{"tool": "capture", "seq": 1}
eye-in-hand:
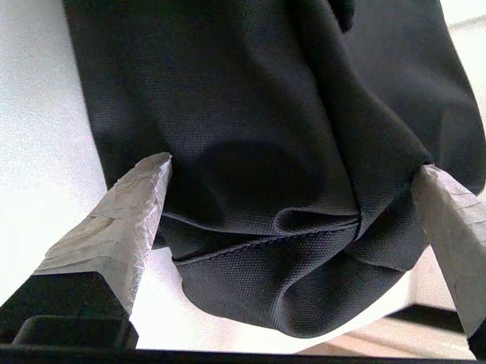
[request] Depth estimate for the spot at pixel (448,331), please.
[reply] Around 0.446 meters
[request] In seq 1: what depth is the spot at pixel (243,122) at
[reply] Around 0.126 meters
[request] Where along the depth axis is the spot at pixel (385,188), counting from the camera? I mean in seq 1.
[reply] Around 0.118 meters
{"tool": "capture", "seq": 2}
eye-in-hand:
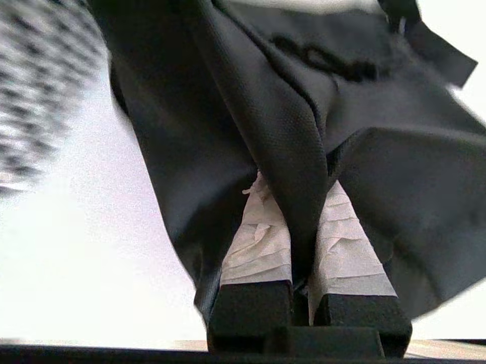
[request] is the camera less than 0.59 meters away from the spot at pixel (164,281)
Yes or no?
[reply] Yes
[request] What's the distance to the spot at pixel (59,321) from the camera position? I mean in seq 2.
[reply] Around 0.243 meters
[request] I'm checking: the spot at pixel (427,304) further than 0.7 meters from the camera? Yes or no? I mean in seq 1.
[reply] No
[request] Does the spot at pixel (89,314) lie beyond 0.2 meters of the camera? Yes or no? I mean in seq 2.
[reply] Yes
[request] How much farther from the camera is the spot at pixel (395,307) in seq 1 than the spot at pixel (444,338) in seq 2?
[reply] 0.162 meters
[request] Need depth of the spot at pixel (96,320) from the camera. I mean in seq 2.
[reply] Around 0.249 meters
